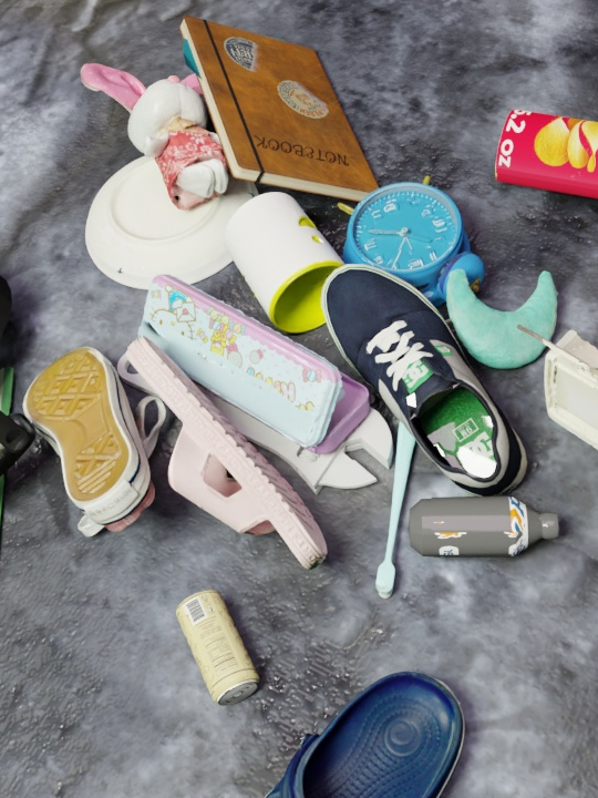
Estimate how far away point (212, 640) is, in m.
0.752
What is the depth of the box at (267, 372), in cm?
86.7
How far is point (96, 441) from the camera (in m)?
0.815
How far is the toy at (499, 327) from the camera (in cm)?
86.2
